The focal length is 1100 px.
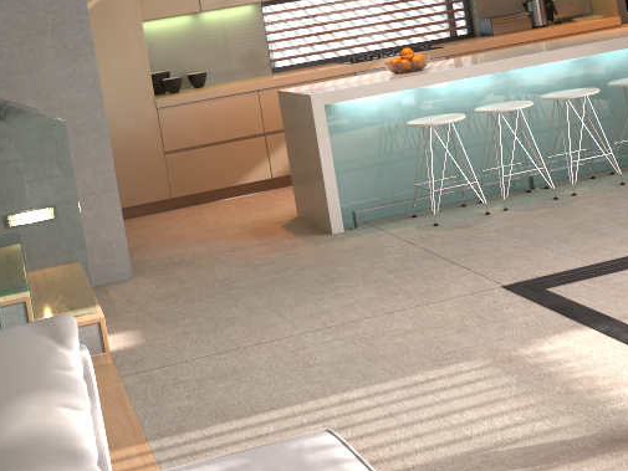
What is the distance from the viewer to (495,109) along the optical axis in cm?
692

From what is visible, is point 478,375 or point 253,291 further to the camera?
point 253,291

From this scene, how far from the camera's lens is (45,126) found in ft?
16.9

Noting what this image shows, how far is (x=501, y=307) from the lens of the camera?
16.7ft

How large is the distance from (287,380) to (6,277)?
169cm

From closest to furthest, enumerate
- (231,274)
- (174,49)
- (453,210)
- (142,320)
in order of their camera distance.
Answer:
(142,320) < (231,274) < (453,210) < (174,49)

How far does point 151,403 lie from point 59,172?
1289 millimetres

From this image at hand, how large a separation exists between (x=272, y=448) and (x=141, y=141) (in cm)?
599

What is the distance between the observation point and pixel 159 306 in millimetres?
5990

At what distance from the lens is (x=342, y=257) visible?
253 inches

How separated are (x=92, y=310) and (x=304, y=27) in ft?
16.2

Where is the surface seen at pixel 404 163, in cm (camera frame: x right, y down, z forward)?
(60, -48, 731)

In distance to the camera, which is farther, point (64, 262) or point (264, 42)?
point (264, 42)

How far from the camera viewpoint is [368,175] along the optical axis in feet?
23.8

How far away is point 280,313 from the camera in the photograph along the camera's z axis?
551 centimetres

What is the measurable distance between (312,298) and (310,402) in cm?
141

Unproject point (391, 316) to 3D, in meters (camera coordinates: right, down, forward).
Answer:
(0.35, 0.36, 5.20)

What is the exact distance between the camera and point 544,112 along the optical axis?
7.55 meters

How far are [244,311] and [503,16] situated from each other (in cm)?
517

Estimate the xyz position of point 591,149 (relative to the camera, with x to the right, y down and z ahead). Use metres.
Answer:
(1.84, -0.57, 7.41)

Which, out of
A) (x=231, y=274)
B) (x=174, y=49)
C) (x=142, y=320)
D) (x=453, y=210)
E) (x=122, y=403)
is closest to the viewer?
(x=122, y=403)

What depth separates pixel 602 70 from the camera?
7.63 meters

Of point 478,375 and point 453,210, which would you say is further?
point 453,210
